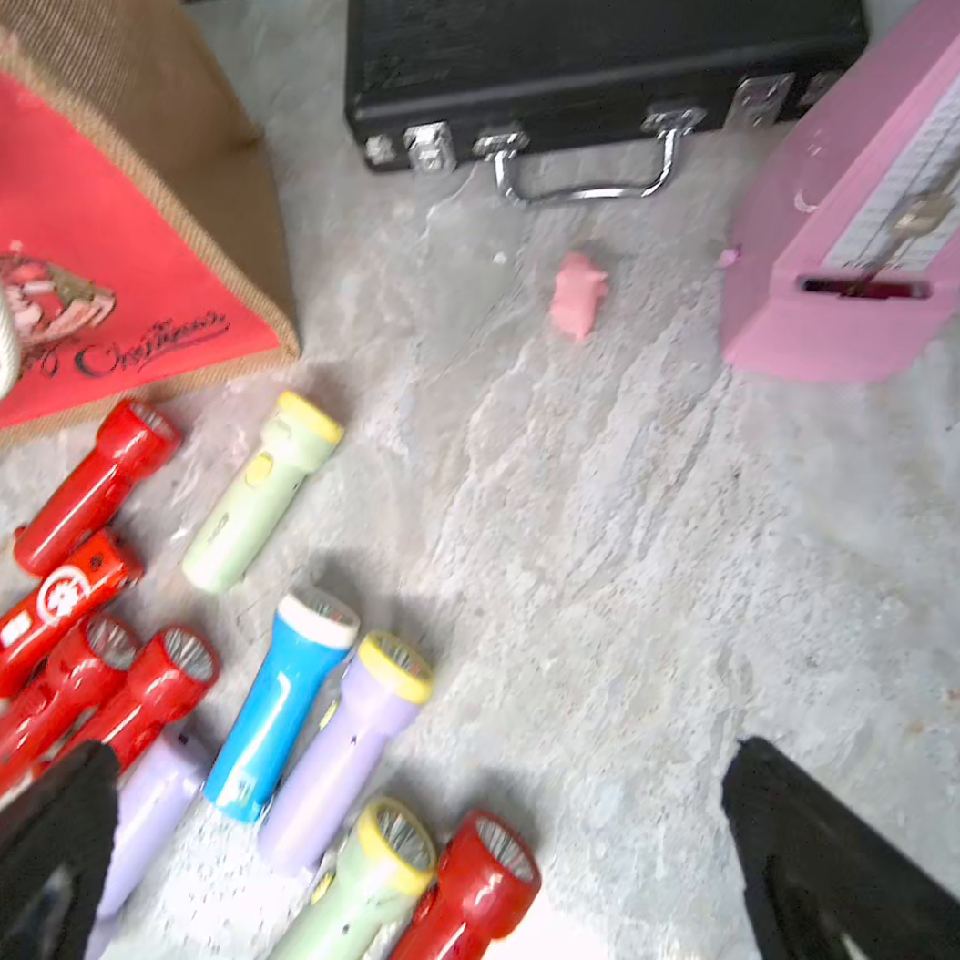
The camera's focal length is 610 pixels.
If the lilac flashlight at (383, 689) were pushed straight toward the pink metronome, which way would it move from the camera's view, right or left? right
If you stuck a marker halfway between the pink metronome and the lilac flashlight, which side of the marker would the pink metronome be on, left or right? right
